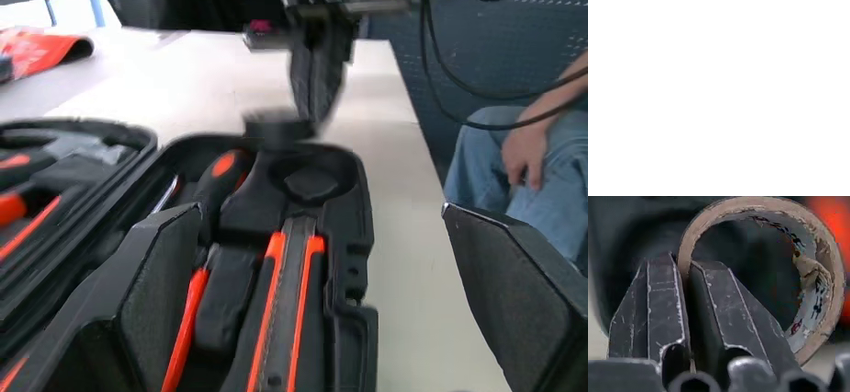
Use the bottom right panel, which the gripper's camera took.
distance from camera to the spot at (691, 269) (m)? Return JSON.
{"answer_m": 0.089}

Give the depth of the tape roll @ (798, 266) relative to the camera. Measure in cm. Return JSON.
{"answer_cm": 12.1}

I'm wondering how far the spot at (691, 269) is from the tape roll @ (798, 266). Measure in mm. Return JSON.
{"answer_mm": 45}

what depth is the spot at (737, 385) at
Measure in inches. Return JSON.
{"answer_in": 2.1}

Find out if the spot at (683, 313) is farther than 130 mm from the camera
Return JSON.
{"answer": false}

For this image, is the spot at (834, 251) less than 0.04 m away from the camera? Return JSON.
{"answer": false}

